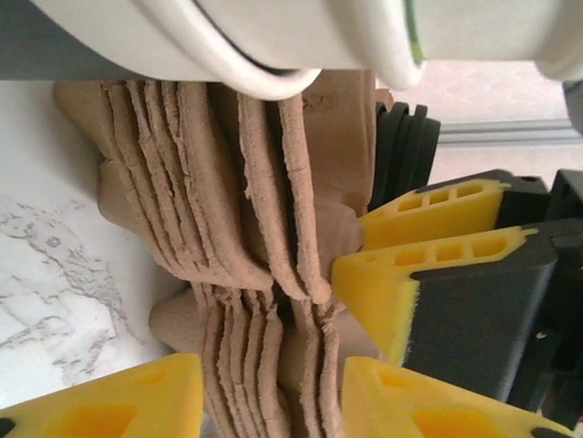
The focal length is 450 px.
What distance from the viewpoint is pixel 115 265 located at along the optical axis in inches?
7.26

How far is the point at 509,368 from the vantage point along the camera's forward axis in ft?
0.449

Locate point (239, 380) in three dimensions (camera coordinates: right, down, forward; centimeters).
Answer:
(-2.0, 6.2, 16.9)

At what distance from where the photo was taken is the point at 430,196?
0.189 m

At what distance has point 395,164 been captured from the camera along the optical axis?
323 mm

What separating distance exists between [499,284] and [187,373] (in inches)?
3.60

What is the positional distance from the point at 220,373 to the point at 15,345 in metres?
0.075

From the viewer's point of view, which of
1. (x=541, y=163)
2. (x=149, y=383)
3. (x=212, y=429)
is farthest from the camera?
(x=541, y=163)

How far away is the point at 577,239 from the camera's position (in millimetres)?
129

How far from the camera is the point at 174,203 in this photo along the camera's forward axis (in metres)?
0.129

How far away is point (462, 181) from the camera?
0.629 feet

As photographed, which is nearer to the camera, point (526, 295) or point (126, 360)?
point (526, 295)

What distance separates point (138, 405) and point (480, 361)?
10.9cm

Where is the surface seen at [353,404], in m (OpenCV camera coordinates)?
(0.012, 0.035, 0.083)

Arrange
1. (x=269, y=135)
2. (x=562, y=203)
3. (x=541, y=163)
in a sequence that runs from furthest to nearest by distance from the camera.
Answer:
1. (x=541, y=163)
2. (x=562, y=203)
3. (x=269, y=135)

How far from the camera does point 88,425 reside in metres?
0.069

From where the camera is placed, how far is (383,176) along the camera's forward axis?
1.062 feet

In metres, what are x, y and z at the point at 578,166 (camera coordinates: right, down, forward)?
(0.514, -0.093, 0.826)

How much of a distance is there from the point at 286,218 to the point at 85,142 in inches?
3.75

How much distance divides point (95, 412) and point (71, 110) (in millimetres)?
118

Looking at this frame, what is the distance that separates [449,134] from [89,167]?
0.844 metres

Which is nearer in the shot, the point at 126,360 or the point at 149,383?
the point at 149,383

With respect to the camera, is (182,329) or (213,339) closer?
(213,339)
